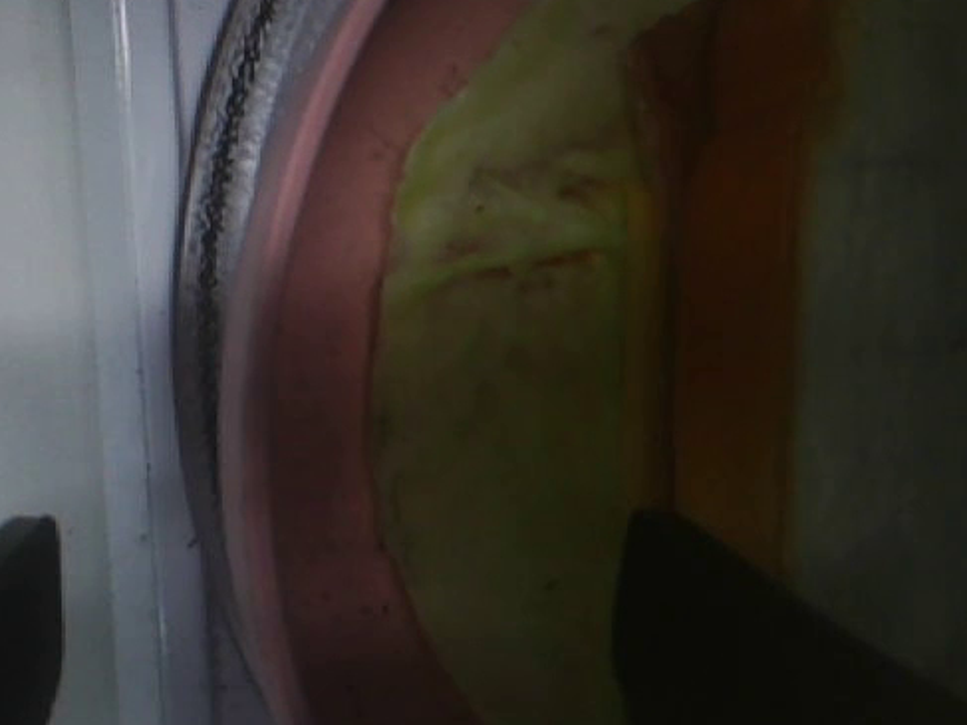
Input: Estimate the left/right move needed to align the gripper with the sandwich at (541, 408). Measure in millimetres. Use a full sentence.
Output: Relative to the jaws, the side-to-side position of the sandwich at (541, 408) is 33 mm to the right.
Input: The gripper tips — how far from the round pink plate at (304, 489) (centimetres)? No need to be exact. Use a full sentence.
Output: From the fingertips, the distance to the round pink plate at (304, 489) comes to 3 cm.
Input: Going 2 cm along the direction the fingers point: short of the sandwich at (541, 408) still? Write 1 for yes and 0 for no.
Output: 1
